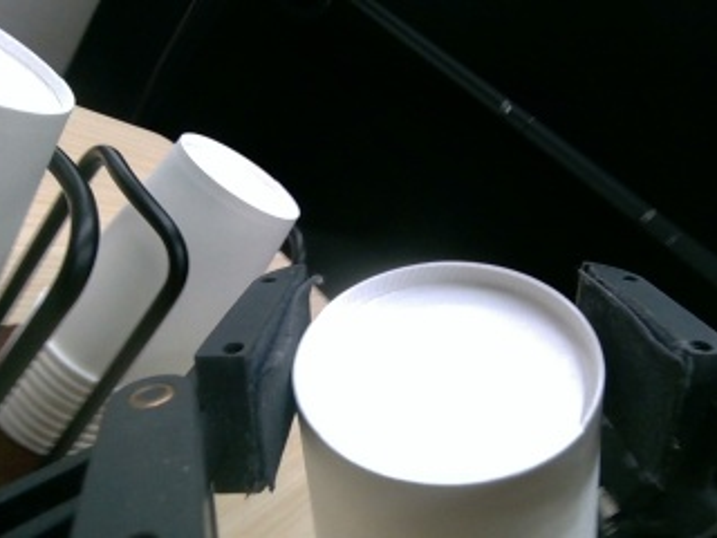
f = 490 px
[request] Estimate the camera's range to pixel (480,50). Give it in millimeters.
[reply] about 1083mm
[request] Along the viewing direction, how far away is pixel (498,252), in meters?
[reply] about 1.09m
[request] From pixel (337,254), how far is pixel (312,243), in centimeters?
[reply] about 8cm
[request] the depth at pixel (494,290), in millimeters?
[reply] about 99mm
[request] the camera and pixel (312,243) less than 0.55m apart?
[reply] no
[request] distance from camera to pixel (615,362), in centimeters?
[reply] about 8cm
